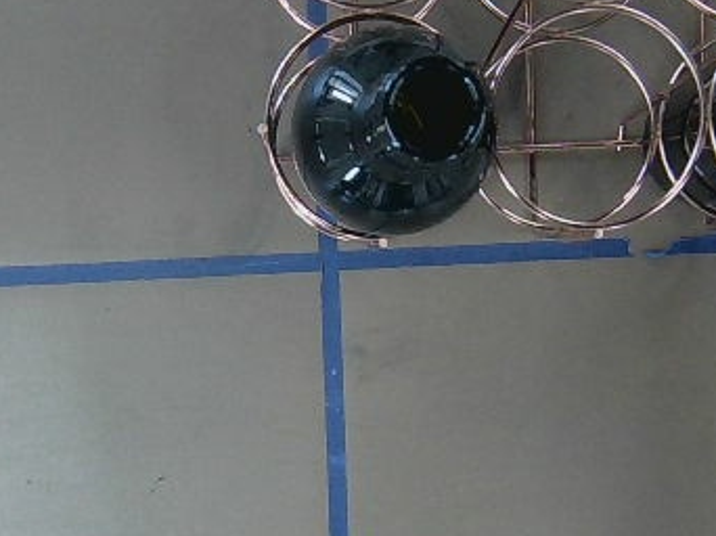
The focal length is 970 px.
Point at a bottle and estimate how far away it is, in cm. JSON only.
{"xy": [392, 116], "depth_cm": 23.7}
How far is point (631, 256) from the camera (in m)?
0.495
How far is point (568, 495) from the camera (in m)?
0.510
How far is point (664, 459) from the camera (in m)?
0.508
